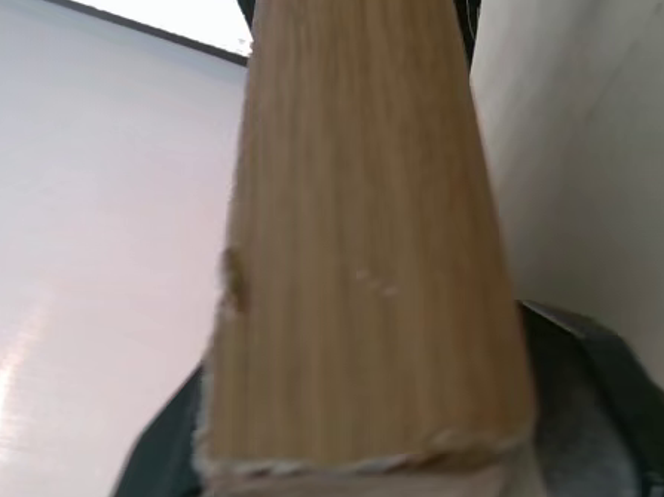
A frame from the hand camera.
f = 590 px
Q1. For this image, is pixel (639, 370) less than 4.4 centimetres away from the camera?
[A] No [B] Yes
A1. [A] No

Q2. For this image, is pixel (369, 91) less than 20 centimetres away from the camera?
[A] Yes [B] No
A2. [A] Yes

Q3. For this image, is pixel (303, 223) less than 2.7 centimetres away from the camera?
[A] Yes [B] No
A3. [B] No

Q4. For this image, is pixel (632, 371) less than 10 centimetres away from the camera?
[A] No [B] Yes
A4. [B] Yes

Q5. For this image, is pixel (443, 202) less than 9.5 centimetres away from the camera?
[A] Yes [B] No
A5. [A] Yes

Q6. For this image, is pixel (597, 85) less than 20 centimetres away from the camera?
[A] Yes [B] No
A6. [A] Yes

